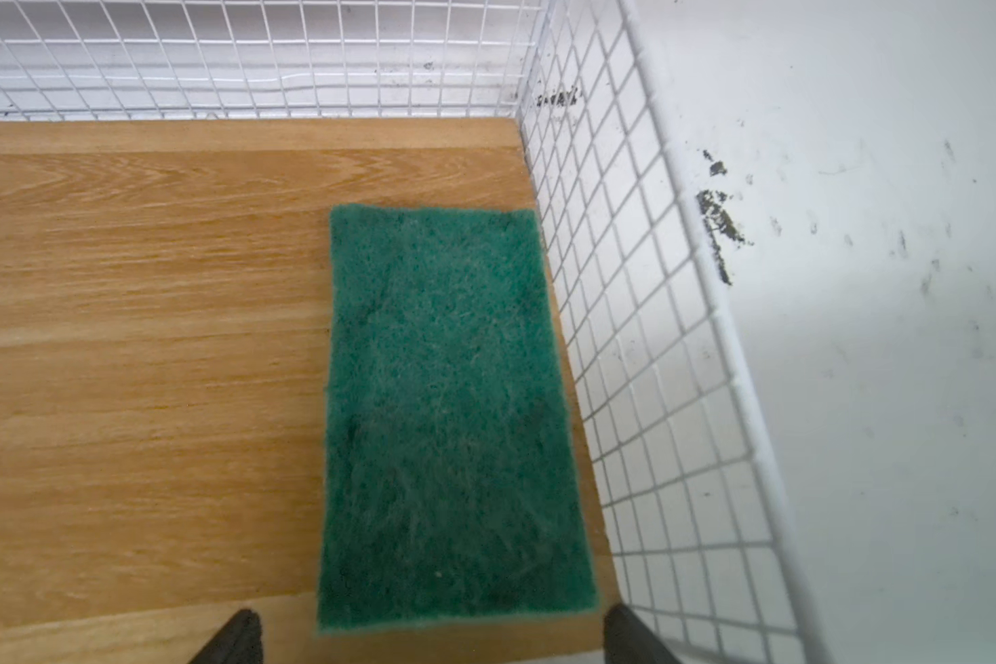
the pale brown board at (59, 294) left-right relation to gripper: left
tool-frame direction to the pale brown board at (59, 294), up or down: up
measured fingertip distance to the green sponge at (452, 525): 2.6 centimetres
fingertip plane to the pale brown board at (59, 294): 8.5 centimetres
